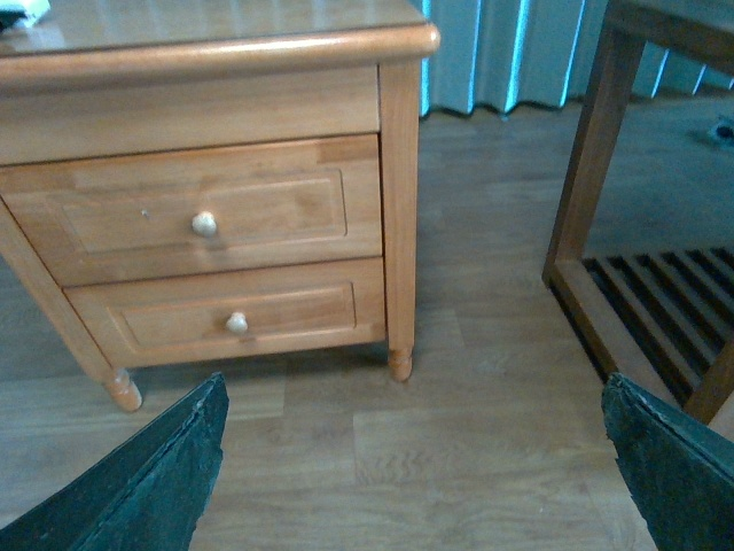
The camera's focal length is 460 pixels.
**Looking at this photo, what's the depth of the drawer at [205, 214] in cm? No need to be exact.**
47 cm or so.

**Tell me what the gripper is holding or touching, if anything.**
Nothing

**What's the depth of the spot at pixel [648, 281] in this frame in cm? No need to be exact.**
75 cm.

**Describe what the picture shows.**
A light wooden cabinet with closed drawers and round pale knobs stands on a wood-look floor, with a dark wooden slatted frame to the right, blue-green curtains behind and two dark gripper fingers in the foreground.

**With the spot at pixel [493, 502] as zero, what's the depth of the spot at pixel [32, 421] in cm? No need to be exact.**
12 cm, approximately.

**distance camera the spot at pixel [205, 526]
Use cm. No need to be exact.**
Estimated at 55 cm.

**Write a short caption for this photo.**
Wooden cabinet on a wood-look floor

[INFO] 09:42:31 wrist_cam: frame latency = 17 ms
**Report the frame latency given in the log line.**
17 ms

